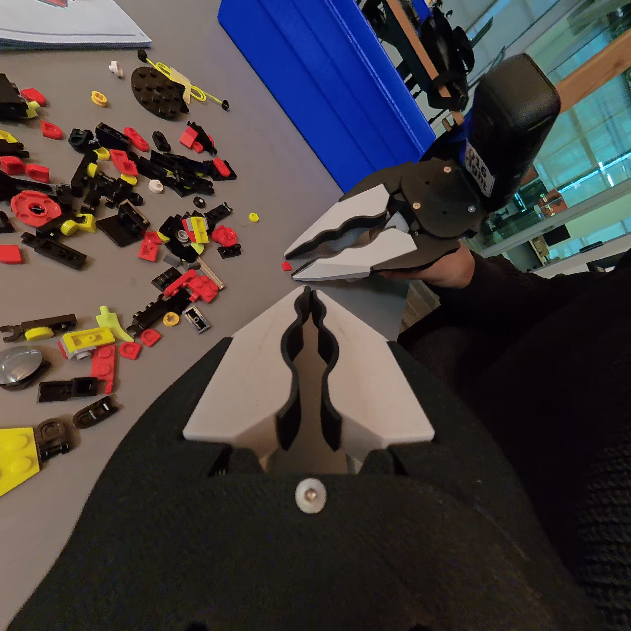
Q: In this picture, how far from the camera is the grey table at <273, 164>? (in inches) Tell me briefly.
A: Maybe 10.9 inches.
Q: what is distance of the black round plate at <157, 92> to the camera
(in inches) Tell me briefly.
A: Around 7.7 inches.
Q: I need the depth offset of the small red tile at <286, 266> relative to the spot at pixel <17, 493>, please. (in inches) Tell me briefly.
A: Just about 5.3 inches.
Q: What's the distance from my viewpoint to the spot at pixel <471, 203>? (in inches) Tell me briefly.
A: The spot at pixel <471, 203> sits about 8.3 inches away.
Q: Report the point-to-point distance between the black round plate at <157, 92> and the spot at pixel <264, 270>. (in inches) Tell me briefly.
A: roughly 5.9 inches
Q: What distance is the spot at pixel <264, 270> from the camera at? (in inches) Tell me briefly.
A: 8.3 inches or so.
